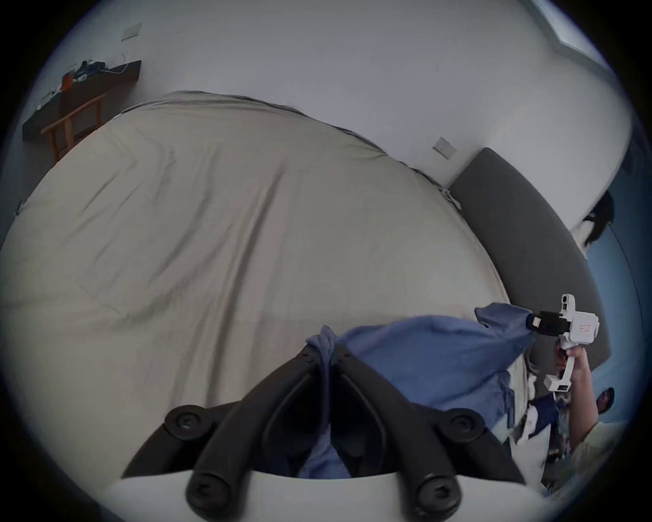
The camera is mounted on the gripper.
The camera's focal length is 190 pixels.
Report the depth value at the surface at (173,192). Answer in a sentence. Seen from the camera, the surface at (173,192) lies at a depth of 268 mm.
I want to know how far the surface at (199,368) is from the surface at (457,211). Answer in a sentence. Between the surface at (199,368) and the surface at (457,211), the distance is 1411 mm.
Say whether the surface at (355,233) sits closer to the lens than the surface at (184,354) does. No.
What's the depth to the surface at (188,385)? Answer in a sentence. The distance from the camera to the surface at (188,385) comes out to 148 mm.
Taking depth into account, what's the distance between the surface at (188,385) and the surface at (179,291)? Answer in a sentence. As the crow flies, the surface at (188,385) to the surface at (179,291) is 117 mm.
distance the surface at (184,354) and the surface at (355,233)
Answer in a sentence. The real-world distance between the surface at (184,354) and the surface at (355,233) is approximately 376 mm.
